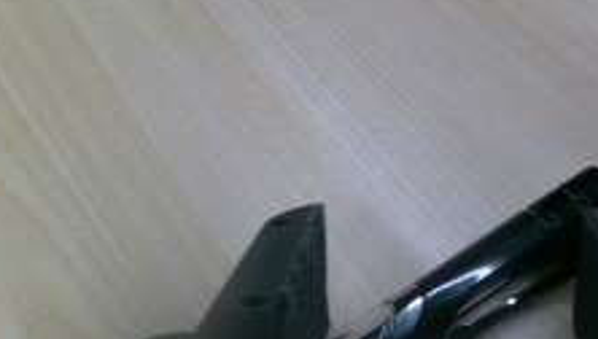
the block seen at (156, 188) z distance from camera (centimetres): block not visible
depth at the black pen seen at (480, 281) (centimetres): 10.2
